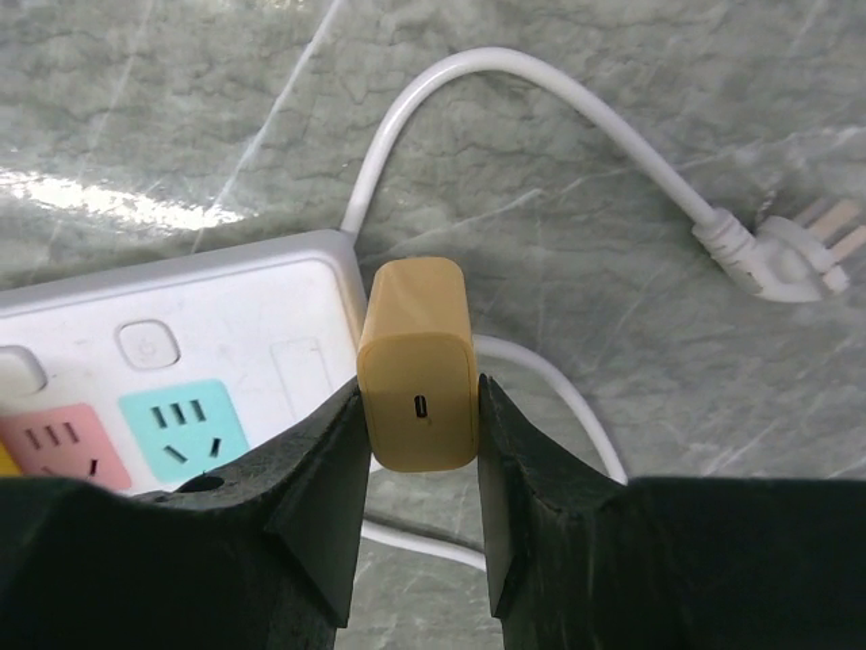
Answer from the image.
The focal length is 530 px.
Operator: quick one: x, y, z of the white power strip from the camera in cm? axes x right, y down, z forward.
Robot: [-8.9, 1.5, 15.9]
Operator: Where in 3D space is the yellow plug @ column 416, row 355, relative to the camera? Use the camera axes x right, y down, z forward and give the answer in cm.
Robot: [-0.6, 0.8, 12.0]
